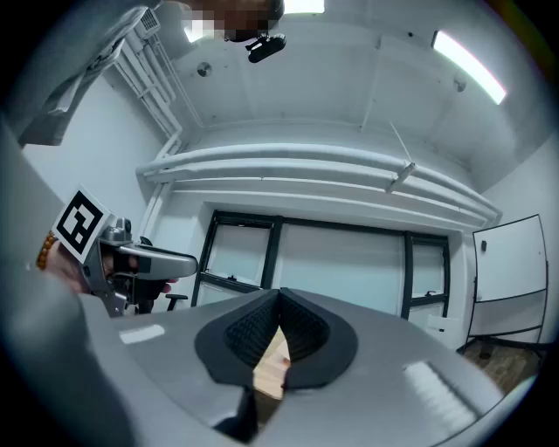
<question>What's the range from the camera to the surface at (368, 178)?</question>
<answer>0.98 m.</answer>
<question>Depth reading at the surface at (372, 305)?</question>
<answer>1.17 m.</answer>
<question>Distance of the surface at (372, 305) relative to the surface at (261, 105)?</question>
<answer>2.98 m.</answer>
